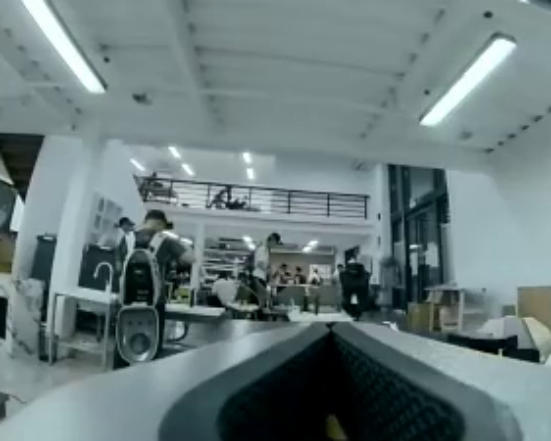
The distance from the camera to the surface at (77, 124) exceeds that to the surface at (444, 12) by 1.67 meters.
Between the surface at (550, 124) and the surface at (365, 210), the distance is 2.95 meters.
Comparing the surface at (365, 210) with the surface at (226, 146), the object at greater depth is the surface at (365, 210).
